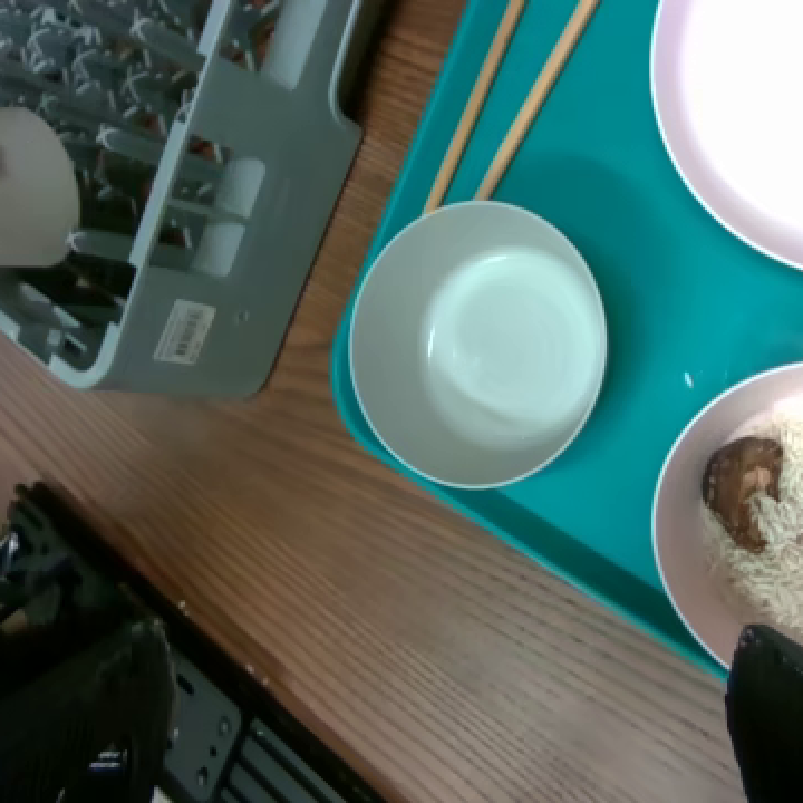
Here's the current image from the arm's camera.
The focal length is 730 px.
1. Which way, and how far, should the hand shift sideways to be centered on the dish rack near (163, 279)?
Left: 0.13 m.
2. How far the fingers are from the bowl near (480, 320)?
0.26 m.
3. how far ahead of the gripper tips is the dish rack near (163, 279) along its axis
0.25 m.
